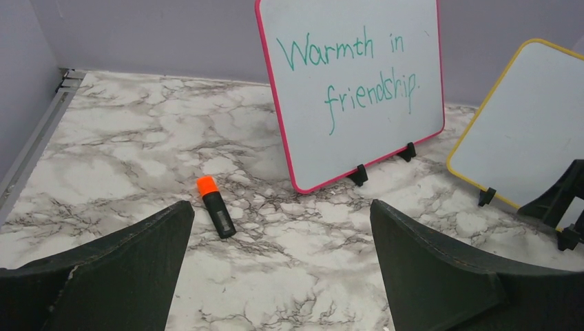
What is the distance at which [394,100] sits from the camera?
0.57 meters

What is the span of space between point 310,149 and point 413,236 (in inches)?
15.08

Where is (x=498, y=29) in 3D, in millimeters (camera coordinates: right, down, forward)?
(475, -326, 689)

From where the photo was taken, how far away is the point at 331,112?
1.604ft

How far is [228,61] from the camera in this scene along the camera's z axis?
0.65 m

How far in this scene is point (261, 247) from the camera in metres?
0.42

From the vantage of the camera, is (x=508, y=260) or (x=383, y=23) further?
(x=383, y=23)

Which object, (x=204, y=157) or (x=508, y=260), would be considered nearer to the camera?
(x=508, y=260)

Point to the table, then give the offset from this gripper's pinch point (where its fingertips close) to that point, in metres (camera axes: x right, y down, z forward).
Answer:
(104,138), offset (-0.313, -0.071, 0.347)

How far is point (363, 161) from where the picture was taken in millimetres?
542

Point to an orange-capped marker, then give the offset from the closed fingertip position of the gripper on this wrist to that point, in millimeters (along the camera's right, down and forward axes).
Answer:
(215, 207), offset (-108, 37, 286)

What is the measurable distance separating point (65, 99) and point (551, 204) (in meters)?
0.83

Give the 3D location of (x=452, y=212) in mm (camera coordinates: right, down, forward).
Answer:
(294, 80, 552)

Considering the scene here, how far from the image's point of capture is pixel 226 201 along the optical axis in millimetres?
465

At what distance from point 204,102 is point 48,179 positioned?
0.964ft

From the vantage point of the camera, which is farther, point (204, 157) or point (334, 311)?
point (204, 157)

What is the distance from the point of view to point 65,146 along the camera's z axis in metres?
0.47

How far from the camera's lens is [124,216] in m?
0.41

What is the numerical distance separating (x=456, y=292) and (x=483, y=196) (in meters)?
0.59
